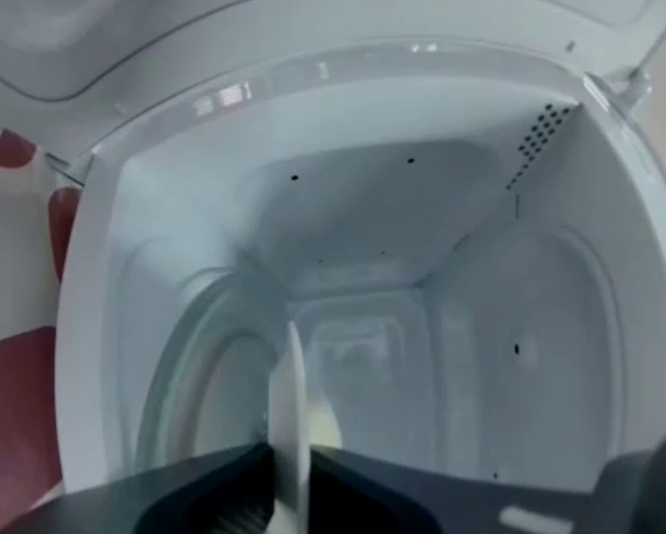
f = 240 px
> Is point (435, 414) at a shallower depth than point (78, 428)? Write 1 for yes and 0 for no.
0
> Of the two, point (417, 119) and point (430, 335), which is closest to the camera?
point (417, 119)
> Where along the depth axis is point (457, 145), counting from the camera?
10.0 cm
